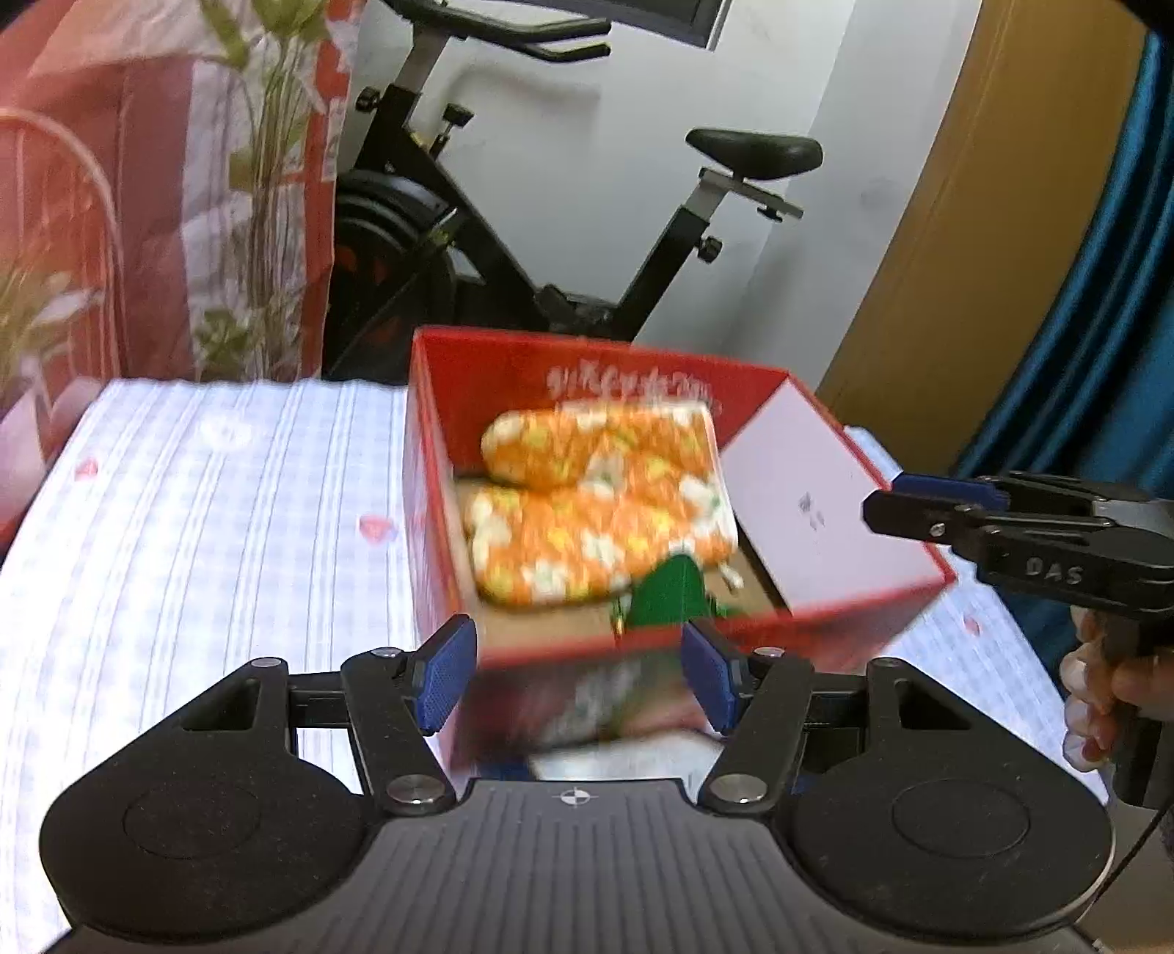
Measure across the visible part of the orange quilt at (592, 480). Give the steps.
Real size ~ 13.7 cm
Opposite edges: (582, 404), (609, 593)
Size in the image = sqrt((609 - 582)**2 + (593 - 404)**2) = 191 px
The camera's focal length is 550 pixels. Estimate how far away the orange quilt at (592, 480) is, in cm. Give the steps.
Depth = focal length * real size / size in the image = 550 * 13.7 / 191 = 39.5 cm
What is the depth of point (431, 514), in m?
0.234
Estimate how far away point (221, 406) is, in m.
0.416
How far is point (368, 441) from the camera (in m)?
0.429
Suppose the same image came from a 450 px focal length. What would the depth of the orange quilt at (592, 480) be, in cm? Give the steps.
Depth = focal length * real size / size in the image = 450 * 13.7 / 191 = 32.3 cm
